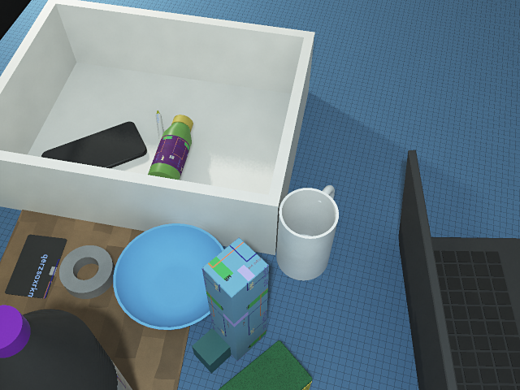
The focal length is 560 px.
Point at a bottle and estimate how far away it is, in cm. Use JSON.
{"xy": [173, 149], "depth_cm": 77.7}
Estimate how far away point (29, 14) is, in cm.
100.4
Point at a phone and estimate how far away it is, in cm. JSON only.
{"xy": [102, 148], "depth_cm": 82.4}
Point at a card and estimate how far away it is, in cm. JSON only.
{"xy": [36, 266], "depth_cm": 72.6}
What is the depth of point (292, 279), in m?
0.723
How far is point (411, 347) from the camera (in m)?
0.674
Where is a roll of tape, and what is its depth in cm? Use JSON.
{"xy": [81, 260], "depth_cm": 71.6}
